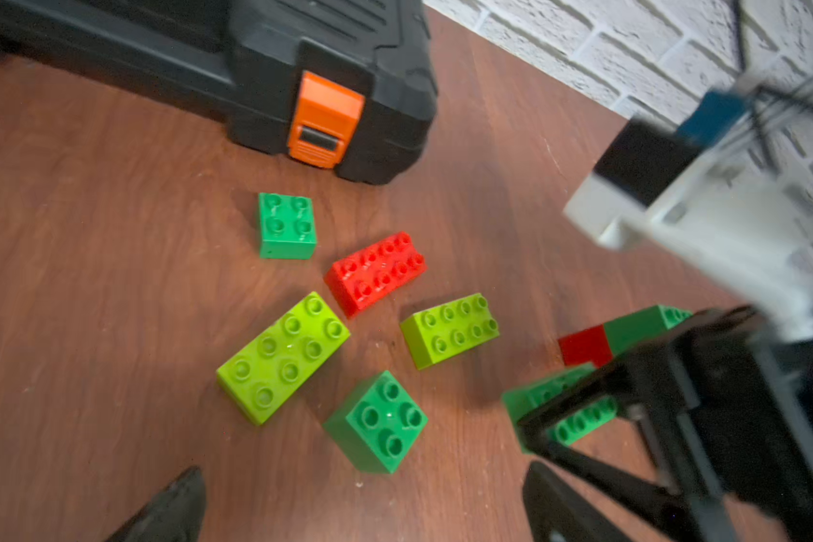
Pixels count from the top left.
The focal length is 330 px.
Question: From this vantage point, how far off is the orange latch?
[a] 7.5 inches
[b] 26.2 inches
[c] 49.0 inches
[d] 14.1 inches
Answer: a

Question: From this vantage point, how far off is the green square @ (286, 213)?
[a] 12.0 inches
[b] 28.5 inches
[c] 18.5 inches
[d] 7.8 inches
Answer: d

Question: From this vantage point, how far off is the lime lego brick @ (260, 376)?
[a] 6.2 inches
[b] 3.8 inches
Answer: a

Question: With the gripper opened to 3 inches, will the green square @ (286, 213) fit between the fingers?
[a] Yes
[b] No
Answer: a

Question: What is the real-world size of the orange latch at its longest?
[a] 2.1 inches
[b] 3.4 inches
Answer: a

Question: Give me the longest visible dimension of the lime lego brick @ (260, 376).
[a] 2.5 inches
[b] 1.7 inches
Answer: a

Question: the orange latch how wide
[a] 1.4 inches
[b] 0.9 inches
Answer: a

